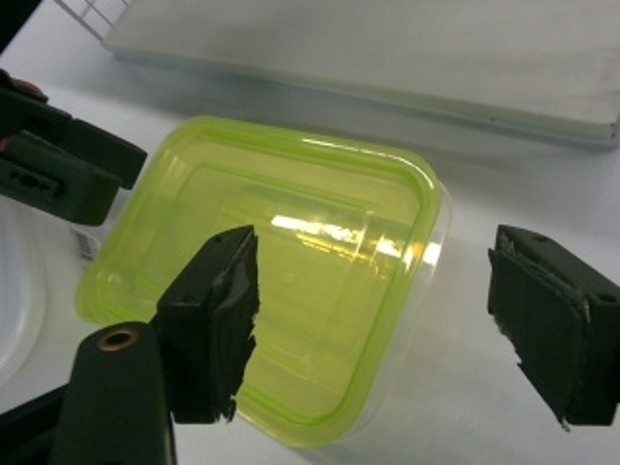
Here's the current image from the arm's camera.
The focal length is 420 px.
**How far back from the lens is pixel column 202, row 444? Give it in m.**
~0.205 m

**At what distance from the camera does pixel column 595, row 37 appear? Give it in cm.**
~17.9 cm

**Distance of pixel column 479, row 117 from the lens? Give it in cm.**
~20.0 cm

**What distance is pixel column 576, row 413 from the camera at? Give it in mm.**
~70 mm

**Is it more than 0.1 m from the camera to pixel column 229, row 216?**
yes

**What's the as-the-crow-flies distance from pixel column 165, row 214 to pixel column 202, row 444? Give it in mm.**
~114 mm

